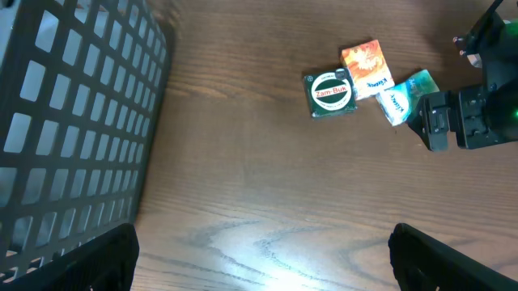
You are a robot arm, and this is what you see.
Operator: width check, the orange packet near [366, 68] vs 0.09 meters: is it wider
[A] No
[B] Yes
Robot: [A]
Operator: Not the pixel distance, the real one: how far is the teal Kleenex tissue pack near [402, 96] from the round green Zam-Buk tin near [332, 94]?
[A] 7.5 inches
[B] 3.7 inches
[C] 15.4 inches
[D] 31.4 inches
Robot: [B]
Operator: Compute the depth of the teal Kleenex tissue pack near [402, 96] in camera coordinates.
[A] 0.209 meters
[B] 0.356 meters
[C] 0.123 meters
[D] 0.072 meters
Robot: [B]
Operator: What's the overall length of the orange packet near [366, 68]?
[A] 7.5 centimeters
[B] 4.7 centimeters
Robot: [A]
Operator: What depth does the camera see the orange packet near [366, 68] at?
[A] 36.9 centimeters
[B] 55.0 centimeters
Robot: [A]
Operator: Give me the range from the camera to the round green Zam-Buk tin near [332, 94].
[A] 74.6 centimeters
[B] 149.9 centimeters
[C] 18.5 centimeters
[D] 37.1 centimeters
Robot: [D]
